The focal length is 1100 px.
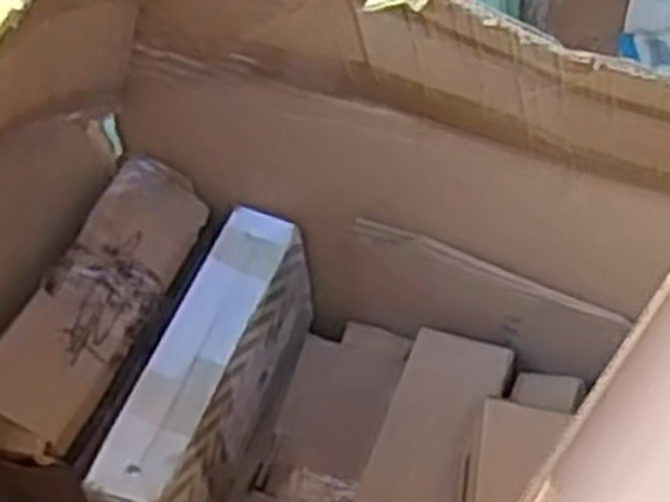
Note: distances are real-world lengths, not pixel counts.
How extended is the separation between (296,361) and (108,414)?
0.839 ft

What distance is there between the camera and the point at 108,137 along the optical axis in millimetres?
1135

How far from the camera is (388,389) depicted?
119.1cm

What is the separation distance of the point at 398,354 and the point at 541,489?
0.778m

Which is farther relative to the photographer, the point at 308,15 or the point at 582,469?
the point at 308,15

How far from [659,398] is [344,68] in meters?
0.597

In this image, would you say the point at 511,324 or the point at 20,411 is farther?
the point at 511,324

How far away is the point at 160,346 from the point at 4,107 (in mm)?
311

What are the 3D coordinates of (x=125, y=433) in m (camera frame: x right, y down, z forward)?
(-0.198, 0.173, 1.058)

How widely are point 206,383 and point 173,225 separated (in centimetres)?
17.3

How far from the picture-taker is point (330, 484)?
1.178 m

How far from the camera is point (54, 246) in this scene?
3.620 feet

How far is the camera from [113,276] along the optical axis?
1.093m

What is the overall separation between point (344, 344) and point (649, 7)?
0.523 meters

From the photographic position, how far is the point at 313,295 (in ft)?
4.184

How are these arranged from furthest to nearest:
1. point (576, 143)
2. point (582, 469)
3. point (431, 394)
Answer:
point (431, 394) > point (576, 143) > point (582, 469)

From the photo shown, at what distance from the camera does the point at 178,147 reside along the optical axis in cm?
118.1

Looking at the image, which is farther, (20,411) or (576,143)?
(20,411)

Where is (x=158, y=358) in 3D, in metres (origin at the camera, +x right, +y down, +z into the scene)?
(-0.173, 0.105, 1.092)

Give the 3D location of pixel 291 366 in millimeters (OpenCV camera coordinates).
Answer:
(-49, 132, 1260)

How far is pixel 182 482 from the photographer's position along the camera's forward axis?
1.058 meters

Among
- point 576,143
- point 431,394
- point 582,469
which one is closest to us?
point 582,469

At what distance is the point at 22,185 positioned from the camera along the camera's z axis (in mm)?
1032
